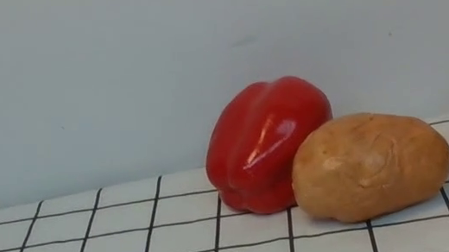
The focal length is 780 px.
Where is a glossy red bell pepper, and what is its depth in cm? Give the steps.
Position in the image: (278, 110)
Endpoints: (236, 209), (291, 77)
Size in pixels = √((291 − 236)² + (209 − 77)²) = 143 px
Physical size ≈ 9.2 cm
Distance from the camera = focal length × physical size ÷ size in pixels = 780 × 9.2 ÷ 143 = 50.2 cm
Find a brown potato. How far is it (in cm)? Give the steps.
Position in the image: (370, 165)
Endpoints: (293, 183), (448, 146)
Size in pixels = √((448 − 293)² + (183 − 146)²) = 159 px
Physical size ≈ 9.1 cm
Distance from the camera = focal length × physical size ÷ size in pixels = 780 × 9.1 ÷ 159 = 44.6 cm
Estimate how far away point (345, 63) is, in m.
0.555
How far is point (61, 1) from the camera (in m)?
0.536
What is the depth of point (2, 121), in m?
0.584
